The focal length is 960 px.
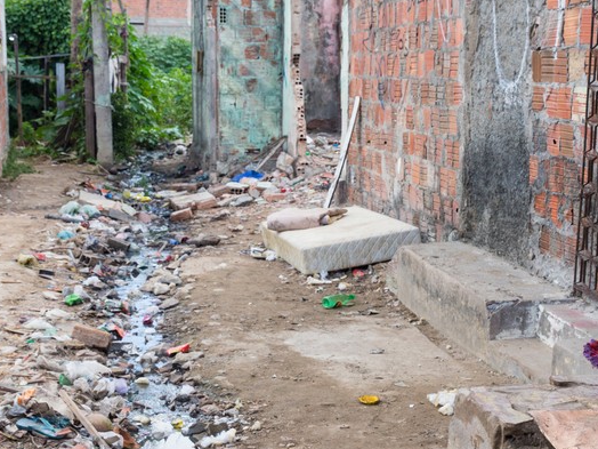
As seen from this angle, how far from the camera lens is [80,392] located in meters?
5.31

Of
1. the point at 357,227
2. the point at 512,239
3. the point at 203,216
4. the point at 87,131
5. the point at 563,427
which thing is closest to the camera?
the point at 563,427

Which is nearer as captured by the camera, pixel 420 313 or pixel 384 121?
pixel 420 313

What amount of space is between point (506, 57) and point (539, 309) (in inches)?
71.9

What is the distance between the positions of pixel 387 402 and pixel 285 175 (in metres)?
8.17

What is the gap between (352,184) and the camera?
32.4 ft

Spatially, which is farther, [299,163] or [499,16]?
[299,163]

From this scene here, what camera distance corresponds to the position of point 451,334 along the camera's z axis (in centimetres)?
608

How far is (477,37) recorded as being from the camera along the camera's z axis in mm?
6771

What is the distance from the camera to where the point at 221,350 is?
6.17 metres

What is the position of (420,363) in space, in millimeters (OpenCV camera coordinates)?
(730, 836, 5731)

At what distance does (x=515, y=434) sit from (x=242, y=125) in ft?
34.3

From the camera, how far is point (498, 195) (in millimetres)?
6497

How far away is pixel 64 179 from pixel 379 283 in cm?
656

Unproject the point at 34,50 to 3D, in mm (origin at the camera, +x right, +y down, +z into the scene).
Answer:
(-4553, -2987, 16838)

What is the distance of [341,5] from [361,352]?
11.7m

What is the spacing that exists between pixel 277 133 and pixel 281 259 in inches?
211

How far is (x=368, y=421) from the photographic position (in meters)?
4.81

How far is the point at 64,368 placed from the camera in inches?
219

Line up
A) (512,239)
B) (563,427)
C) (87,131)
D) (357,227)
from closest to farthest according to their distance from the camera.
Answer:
(563,427)
(512,239)
(357,227)
(87,131)

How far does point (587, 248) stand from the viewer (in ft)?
17.7

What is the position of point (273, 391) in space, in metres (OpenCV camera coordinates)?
(-0.14, 0.93, 5.34)

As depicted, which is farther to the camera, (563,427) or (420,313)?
(420,313)
